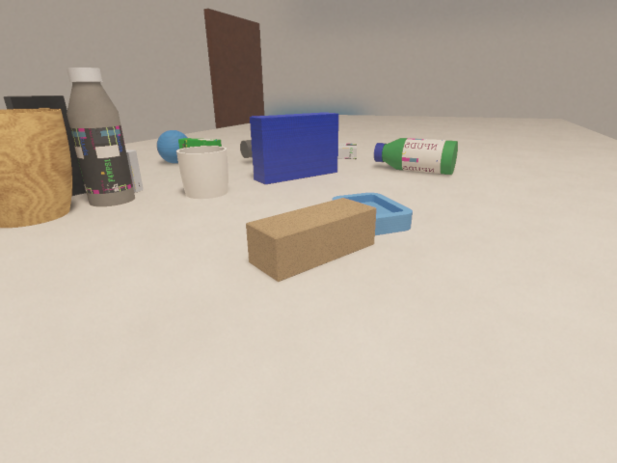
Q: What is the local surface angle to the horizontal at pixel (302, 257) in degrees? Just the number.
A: 90
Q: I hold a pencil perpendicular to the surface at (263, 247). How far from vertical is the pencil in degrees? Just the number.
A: 90
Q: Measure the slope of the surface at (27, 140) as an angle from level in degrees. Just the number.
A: 88
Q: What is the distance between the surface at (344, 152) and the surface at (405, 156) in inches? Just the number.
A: 6
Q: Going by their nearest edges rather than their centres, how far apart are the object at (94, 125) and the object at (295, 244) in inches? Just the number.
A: 9
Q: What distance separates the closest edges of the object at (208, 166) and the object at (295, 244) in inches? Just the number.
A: 7
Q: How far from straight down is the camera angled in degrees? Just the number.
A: 68
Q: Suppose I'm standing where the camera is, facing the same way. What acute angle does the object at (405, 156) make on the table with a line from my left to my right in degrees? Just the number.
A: 29
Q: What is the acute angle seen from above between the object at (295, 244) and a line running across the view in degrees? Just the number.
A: 39
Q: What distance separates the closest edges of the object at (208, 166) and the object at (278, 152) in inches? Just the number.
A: 2
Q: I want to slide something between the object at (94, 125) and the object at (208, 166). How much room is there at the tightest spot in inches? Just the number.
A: 2
